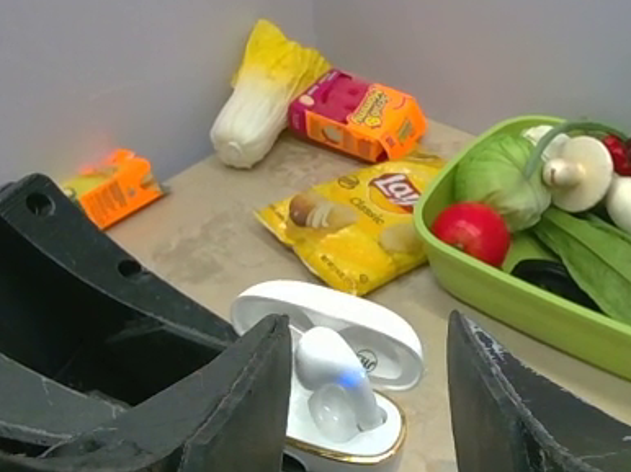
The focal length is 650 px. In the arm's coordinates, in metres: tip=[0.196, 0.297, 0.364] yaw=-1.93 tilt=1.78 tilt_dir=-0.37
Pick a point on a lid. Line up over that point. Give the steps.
Lid: pixel (383, 338)
Spot straight below the gripper: (369, 370)
Error right in the picture ≈ 0.004 m
Error up in the picture ≈ 0.006 m
Picture right, in the arm's axes = (cos(yaw), sin(yaw)) = (cos(-1.93), sin(-1.93)) = (-0.352, -0.936)
Picture up, in the arm's axes = (-sin(yaw), cos(yaw)) = (0.936, -0.352)
Move = error right · picture right + error up · picture up = 0.004 · (-0.352, -0.936) + 0.006 · (0.936, -0.352) = (0.004, -0.006) m
Target = tip + move = (0.196, 0.297) + (0.004, -0.006) = (0.200, 0.291) m
Length of the move = √(0.004² + (-0.006)²) = 0.007 m
Lined up before the move (within 0.02 m)? 0.007 < 0.02, so yes
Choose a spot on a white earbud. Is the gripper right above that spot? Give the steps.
White earbud: pixel (329, 369)
Spot straight below the gripper: (369, 370)
Error right in the picture ≈ -0.009 m
Error up in the picture ≈ -0.004 m
Picture right, in the arm's axes = (cos(yaw), sin(yaw)) = (cos(-1.93), sin(-1.93)) = (-0.352, -0.936)
Picture up, in the arm's axes = (-sin(yaw), cos(yaw)) = (0.936, -0.352)
Move = error right · picture right + error up · picture up = -0.009 · (-0.352, -0.936) + (-0.004) · (0.936, -0.352) = (-0.001, 0.010) m
Target = tip + move = (0.196, 0.297) + (-0.001, 0.010) = (0.195, 0.307) m
Length of the move = √((-0.001)² + 0.010²) = 0.010 m
Lined up (within 0.02 m)? 0.010 < 0.02, so yes
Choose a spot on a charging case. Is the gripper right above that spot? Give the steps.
Charging case: pixel (362, 467)
Spot straight below the gripper: (369, 370)
Error right in the picture ≈ -0.002 m
Error up in the picture ≈ -0.019 m
Picture right, in the arm's axes = (cos(yaw), sin(yaw)) = (cos(-1.93), sin(-1.93)) = (-0.352, -0.936)
Picture up, in the arm's axes = (-sin(yaw), cos(yaw)) = (0.936, -0.352)
Move = error right · picture right + error up · picture up = -0.002 · (-0.352, -0.936) + (-0.019) · (0.936, -0.352) = (-0.017, 0.009) m
Target = tip + move = (0.196, 0.297) + (-0.017, 0.009) = (0.179, 0.306) m
Length of the move = √((-0.017)² + 0.009²) = 0.019 m
Lined up (within 0.02 m)? 0.019 < 0.02, so yes
